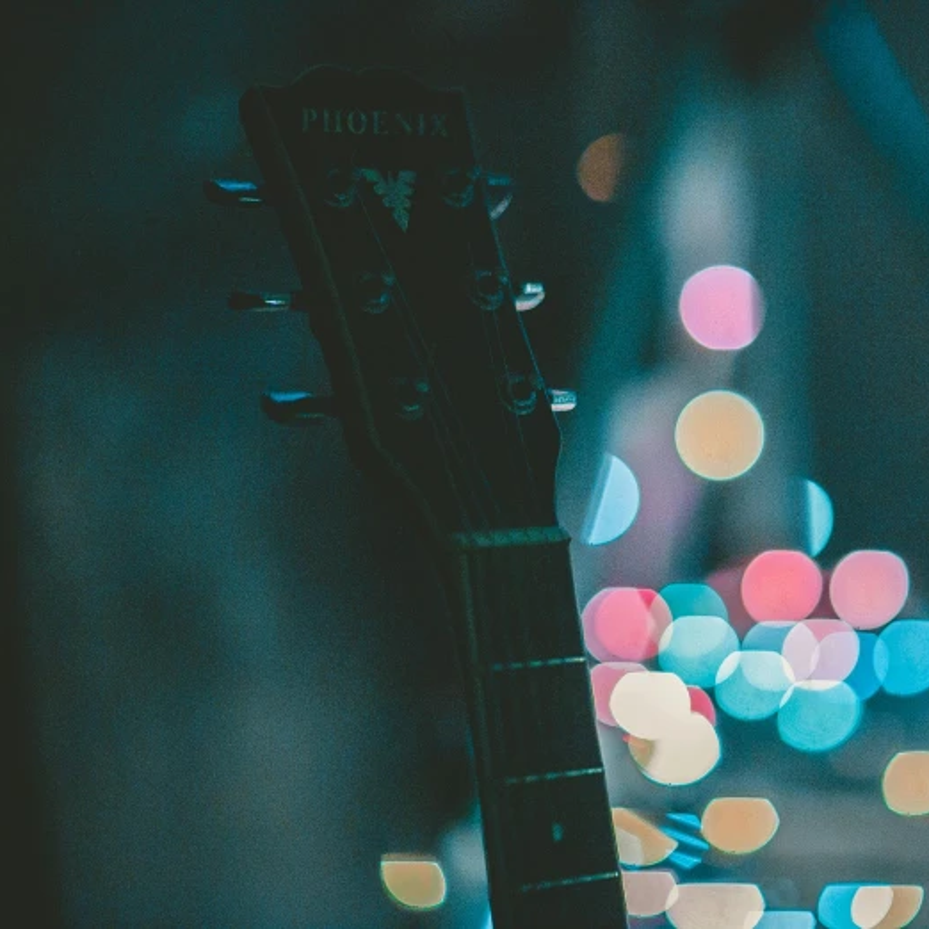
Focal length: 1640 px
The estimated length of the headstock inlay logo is 1.9 inches.
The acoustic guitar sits 21.2 inches from the camera.
